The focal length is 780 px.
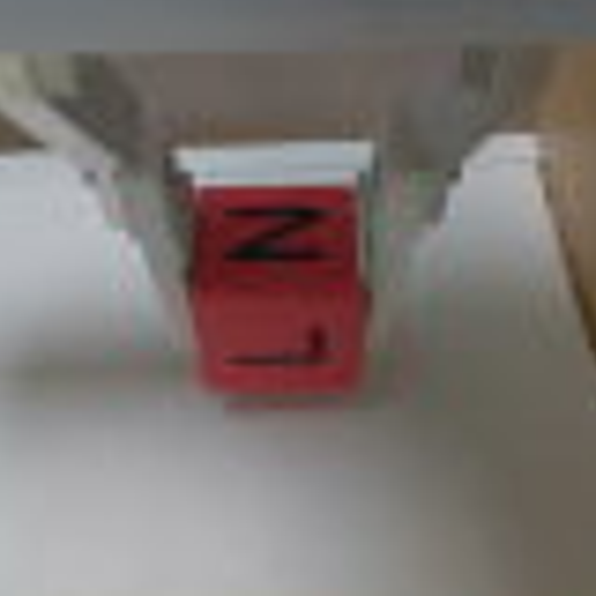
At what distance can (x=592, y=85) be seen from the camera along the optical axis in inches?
6.80

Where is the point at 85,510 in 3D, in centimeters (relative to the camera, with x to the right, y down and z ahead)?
(-4.5, 4.5, 16.6)

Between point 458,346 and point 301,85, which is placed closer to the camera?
point 458,346

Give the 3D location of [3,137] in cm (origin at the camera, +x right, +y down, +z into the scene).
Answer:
(-11.8, -6.5, 32.0)

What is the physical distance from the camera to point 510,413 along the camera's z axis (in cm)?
17.7

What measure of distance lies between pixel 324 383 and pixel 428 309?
1.30 inches

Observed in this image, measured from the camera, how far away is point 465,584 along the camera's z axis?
0.503 feet

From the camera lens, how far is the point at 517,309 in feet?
0.633

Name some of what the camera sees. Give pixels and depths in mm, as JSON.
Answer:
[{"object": "pink block", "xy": [286, 294], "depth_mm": 162}]

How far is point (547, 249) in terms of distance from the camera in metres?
0.203

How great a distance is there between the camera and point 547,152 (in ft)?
0.692

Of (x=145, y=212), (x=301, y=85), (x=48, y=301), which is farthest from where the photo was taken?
(x=301, y=85)

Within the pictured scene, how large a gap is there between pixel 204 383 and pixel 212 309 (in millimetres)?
24

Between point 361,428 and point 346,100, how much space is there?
0.621 feet

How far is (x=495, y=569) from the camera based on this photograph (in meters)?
0.155

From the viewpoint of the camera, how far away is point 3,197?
0.219m

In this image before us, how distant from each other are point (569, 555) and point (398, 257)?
6.9 cm
